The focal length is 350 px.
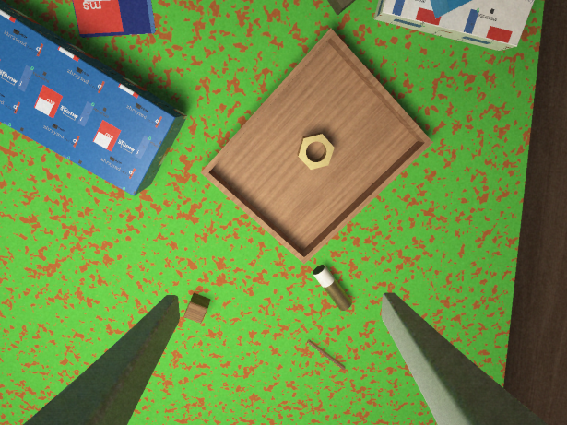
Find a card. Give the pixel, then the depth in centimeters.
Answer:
(113, 14), 38.8 centimeters

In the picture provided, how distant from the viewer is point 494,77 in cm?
42.4

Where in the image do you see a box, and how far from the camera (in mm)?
[73,100], 360 mm

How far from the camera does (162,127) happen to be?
0.371 m

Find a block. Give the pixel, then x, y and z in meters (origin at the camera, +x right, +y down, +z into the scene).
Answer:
(197, 308), at (-0.117, 0.130, 0.473)

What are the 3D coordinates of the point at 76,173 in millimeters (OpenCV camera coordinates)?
(-262, -49, 440)

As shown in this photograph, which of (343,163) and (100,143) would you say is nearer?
(100,143)

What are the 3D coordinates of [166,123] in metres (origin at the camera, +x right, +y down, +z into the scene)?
(-0.125, -0.094, 0.370)

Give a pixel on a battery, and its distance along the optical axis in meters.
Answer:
(332,287), 0.476 meters

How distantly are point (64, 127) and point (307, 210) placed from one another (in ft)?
0.961

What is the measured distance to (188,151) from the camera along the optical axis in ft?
1.432

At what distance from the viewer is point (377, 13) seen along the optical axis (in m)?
0.387

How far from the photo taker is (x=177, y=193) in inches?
17.78

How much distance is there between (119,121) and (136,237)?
0.545ft

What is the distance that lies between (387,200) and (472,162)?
11.7cm

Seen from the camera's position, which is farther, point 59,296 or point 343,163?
point 59,296

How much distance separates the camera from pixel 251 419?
56.7 cm

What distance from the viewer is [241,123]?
429 mm

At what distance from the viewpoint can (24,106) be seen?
14.15 inches

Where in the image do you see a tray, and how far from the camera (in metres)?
(345, 122), 0.430 metres

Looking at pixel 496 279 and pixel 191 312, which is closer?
pixel 191 312

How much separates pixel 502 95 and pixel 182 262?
0.463 metres

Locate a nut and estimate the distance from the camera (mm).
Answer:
(324, 156), 424 mm
